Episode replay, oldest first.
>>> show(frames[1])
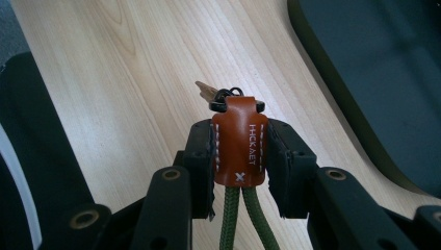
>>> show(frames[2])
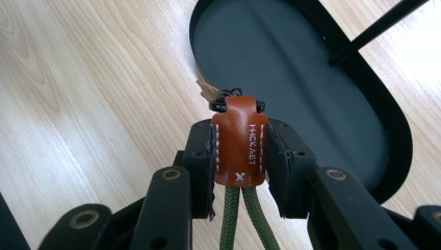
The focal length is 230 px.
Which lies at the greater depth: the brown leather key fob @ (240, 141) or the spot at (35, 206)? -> spot at (35, 206)
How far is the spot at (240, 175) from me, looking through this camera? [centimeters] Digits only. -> 9.5
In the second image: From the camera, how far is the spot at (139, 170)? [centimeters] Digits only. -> 25.9
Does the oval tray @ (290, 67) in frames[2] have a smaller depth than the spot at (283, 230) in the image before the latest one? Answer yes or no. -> No.
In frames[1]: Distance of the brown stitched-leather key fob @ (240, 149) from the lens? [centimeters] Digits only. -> 9.2
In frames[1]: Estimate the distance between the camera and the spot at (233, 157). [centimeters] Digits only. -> 9.3
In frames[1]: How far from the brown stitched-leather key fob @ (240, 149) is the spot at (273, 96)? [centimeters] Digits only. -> 15.7
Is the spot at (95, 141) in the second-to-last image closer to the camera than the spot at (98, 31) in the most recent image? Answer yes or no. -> Yes.
